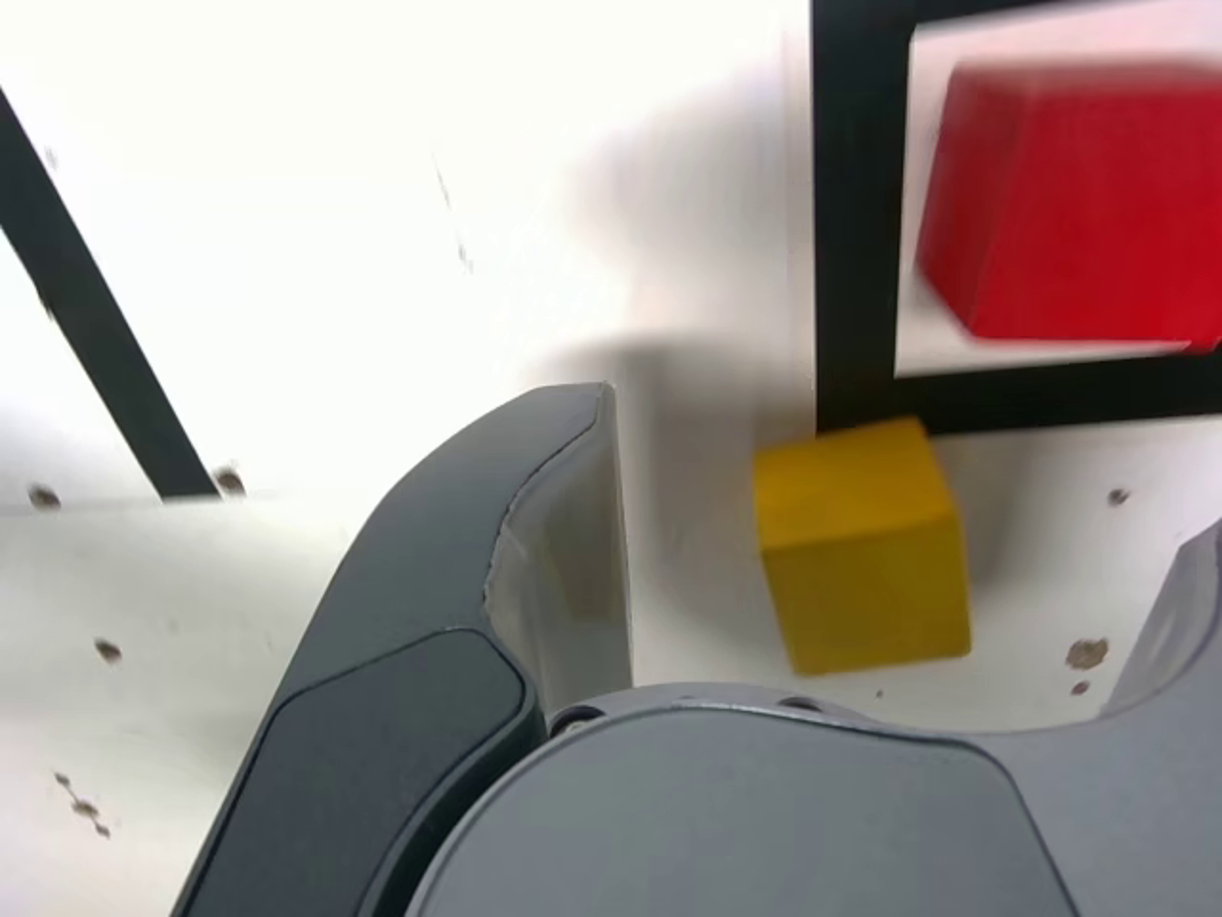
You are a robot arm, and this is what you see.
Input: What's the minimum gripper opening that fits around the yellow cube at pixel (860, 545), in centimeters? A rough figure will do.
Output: I'd say 4 centimeters.
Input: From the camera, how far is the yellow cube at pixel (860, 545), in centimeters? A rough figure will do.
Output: 15 centimeters from the camera.
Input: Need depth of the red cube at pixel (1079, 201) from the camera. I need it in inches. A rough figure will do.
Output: Around 4 inches.
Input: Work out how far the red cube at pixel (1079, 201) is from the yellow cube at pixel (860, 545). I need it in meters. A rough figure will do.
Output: Just about 0.07 meters.
